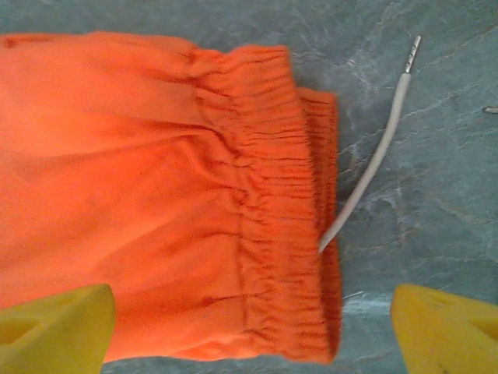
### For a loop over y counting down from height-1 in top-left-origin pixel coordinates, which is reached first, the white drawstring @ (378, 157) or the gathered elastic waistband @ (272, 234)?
the gathered elastic waistband

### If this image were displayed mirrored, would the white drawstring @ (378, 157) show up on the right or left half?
left

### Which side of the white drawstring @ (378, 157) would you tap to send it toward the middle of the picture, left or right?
right

